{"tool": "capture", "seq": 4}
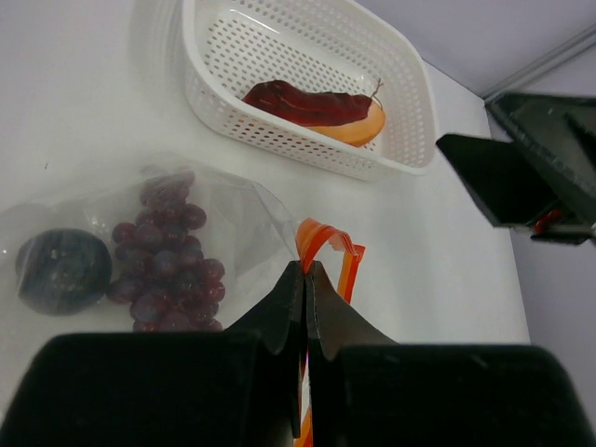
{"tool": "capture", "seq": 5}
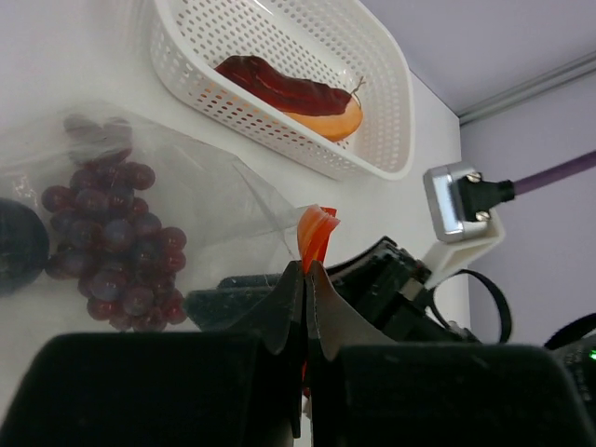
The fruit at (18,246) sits 0.243m from the camera.
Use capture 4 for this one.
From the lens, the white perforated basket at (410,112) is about 0.544m away.
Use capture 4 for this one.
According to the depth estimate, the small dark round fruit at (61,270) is 0.269m from the camera.
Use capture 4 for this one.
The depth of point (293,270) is 0.129m.
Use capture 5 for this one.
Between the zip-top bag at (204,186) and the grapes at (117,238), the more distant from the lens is the zip-top bag.
